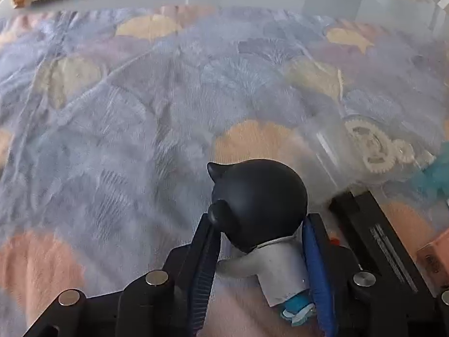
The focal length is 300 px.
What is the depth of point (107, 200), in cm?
13.0
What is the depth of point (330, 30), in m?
0.281
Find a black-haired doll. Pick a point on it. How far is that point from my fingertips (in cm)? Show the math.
Where the fingertips would meet: pixel (257, 222), depth ≈ 13.1 cm
Black-haired doll: pixel (257, 207), depth ≈ 10.8 cm
Forward = object depth - fingertip depth = 10.8 - 13.1 = -2.3 cm
Right of the fingertips ≈ 0.0 cm
Down from the fingertips ≈ -1.2 cm
Distance = √(forward² + right² + down²) = √((-2.3)² + 0.0² + (-1.2)²) = 2.6 cm
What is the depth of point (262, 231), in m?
0.107
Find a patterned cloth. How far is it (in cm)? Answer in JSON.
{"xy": [50, 155], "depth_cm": 13.6}
